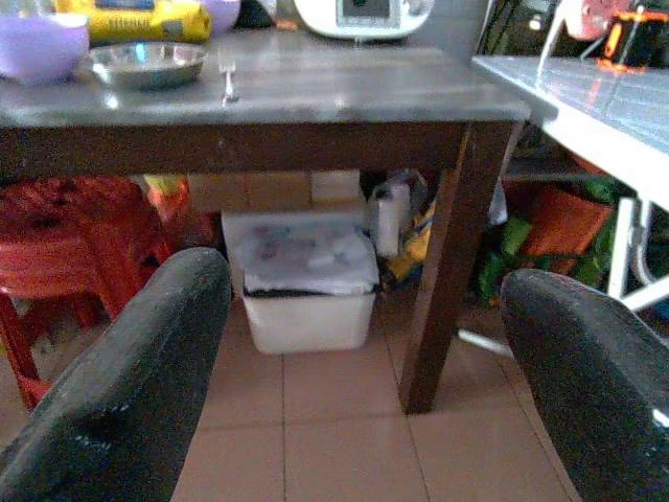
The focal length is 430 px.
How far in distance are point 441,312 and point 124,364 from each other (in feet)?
2.406

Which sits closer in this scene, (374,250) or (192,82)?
(192,82)

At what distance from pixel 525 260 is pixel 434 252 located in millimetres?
495

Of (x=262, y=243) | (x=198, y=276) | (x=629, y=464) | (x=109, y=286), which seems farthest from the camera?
(x=262, y=243)

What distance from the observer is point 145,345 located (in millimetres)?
64

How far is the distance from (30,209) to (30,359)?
31.0 centimetres

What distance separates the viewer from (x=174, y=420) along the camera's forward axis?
71mm

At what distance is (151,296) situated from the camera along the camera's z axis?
0.246 feet

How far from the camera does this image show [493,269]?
108.4 cm

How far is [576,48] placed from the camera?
0.795m

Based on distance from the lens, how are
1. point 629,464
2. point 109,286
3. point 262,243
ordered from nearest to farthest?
point 629,464 < point 109,286 < point 262,243

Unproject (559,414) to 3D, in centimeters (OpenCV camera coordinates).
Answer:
(4.1, 3.1, 7.9)

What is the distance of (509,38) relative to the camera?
0.933m

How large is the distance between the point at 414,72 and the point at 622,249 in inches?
16.14

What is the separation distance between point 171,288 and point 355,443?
2.986ft

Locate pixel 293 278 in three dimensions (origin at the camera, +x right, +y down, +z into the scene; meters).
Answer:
(-0.098, 0.061, 0.924)

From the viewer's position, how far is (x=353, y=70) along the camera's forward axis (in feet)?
2.032

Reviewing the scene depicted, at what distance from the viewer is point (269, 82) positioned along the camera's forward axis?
0.556 m

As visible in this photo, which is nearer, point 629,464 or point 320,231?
point 629,464

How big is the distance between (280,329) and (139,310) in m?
0.955

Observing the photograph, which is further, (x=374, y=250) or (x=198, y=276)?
(x=374, y=250)

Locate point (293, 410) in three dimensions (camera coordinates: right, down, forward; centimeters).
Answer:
(-10.1, 35.7, 94.7)

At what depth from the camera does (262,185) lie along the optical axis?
1039mm
